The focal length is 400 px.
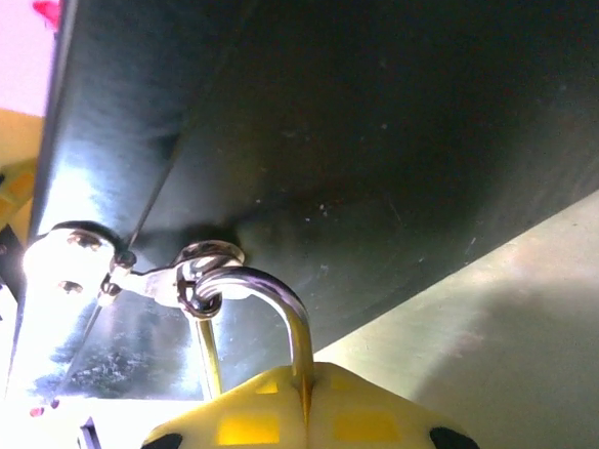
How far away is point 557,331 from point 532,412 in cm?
1.6

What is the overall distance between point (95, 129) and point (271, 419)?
5.5 cm

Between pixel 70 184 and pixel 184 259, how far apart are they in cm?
2.3

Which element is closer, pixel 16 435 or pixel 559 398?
pixel 559 398

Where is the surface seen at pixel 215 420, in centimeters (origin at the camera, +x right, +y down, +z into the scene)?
(-1.5, 3.4, 6.8)

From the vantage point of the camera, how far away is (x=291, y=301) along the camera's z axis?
7.5cm

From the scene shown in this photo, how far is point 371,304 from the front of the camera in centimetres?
10.5

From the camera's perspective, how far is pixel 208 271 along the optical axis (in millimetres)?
75

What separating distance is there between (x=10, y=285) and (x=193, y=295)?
18.2cm

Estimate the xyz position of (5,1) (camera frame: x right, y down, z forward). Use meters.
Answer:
(-0.440, -0.333, 0.596)

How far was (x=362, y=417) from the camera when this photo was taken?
7.0 cm

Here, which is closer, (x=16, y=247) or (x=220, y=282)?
(x=220, y=282)

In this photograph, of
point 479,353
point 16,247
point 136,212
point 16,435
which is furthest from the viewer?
point 16,435

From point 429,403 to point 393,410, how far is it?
2.8cm

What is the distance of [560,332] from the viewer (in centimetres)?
7.2

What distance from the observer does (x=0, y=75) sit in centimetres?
57.8

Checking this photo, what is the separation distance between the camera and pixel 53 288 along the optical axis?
0.237ft

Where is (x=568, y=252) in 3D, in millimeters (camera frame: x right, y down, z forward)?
(51, 5, 74)

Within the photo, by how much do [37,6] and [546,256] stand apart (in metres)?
0.782

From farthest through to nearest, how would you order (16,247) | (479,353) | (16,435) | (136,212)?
(16,435), (16,247), (479,353), (136,212)

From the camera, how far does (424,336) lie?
3.84 inches

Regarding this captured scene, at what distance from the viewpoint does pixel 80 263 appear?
0.222 ft

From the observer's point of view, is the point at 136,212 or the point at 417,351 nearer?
the point at 136,212
